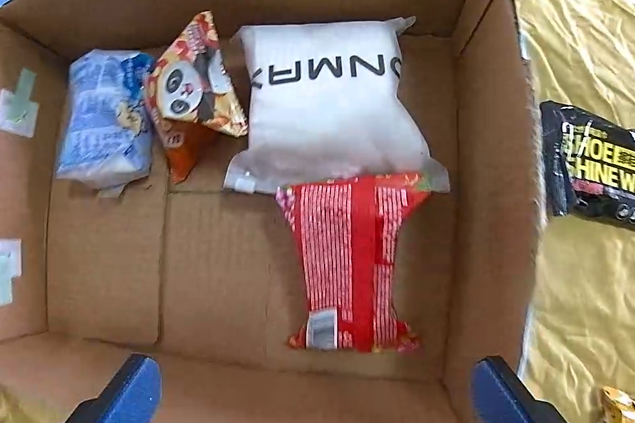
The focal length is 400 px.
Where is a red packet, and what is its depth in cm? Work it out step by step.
Pixel: (350, 262)
Endpoints: (352, 179), (361, 352)
Span in pixels = sqrt((361 - 352)**2 + (352 - 179)**2) = 173 px
Real span ~ 9.7 cm
Distance from the camera = focal length * real span / span in pixels = 400 * 9.7 / 173 = 22.4 cm
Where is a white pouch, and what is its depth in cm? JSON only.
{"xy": [331, 100], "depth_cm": 19.3}
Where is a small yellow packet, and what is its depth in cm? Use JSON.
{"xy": [632, 420], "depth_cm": 19.6}
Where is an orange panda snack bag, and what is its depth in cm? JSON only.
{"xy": [195, 87], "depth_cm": 20.8}
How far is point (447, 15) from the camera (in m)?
0.211
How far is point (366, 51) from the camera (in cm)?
18.9
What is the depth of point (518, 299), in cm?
14.5
